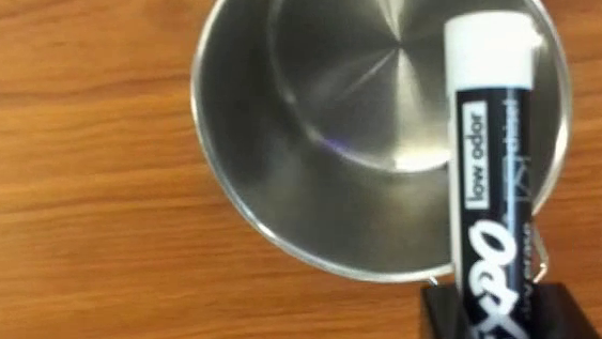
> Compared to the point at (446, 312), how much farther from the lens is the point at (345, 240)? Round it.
Looks like 9 cm.
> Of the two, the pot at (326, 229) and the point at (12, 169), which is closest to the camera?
The pot at (326, 229) is closest.
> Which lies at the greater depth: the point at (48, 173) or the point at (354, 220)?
The point at (48, 173), it's more distant.
